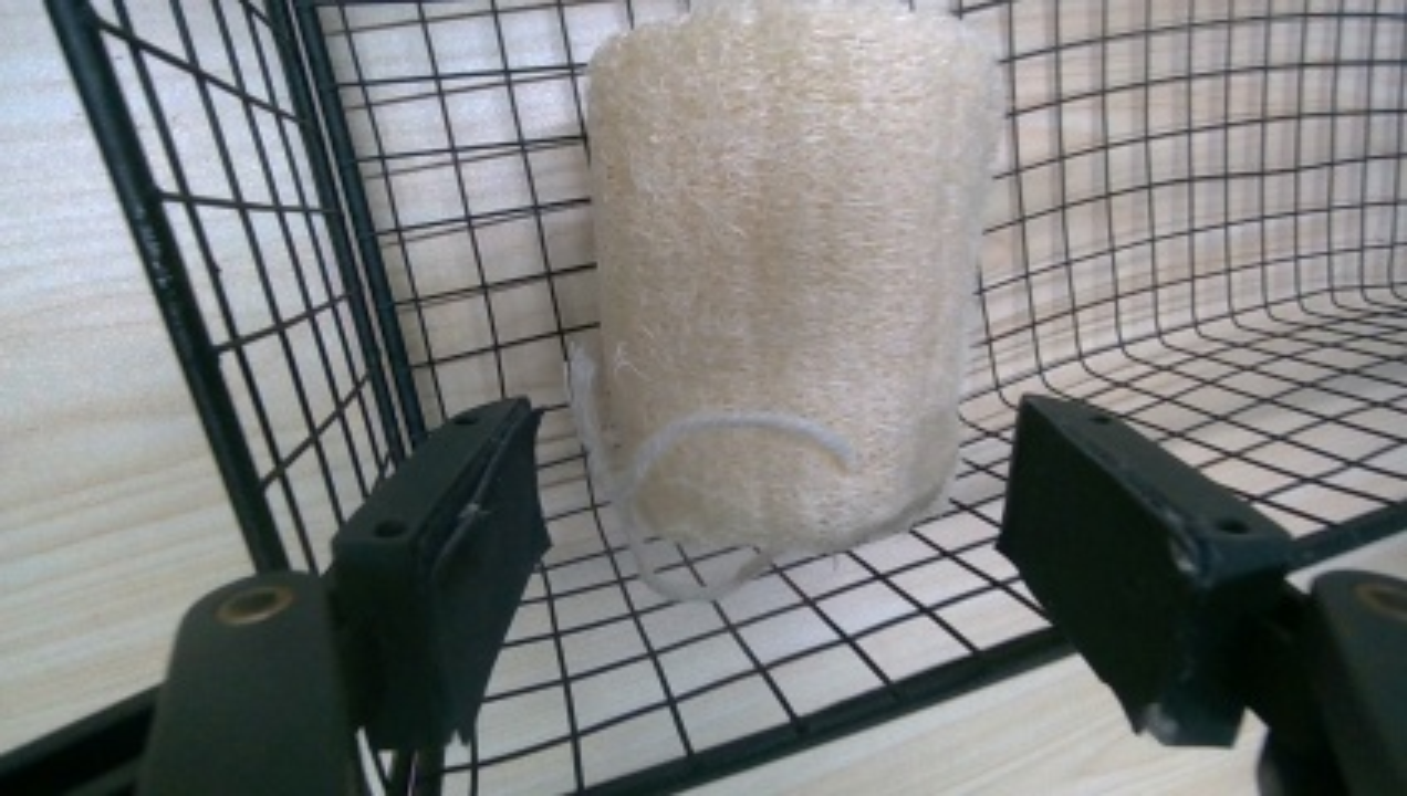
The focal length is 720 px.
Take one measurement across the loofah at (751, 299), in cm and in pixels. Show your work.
Real span ≈ 5.2 cm
Endpoints: (599, 290), (973, 314)
Span in the image = sqrt((973 - 599)^2 + (314 - 290)^2) = 375 px
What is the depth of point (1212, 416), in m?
0.209
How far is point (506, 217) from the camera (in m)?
0.142
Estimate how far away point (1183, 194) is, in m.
0.190
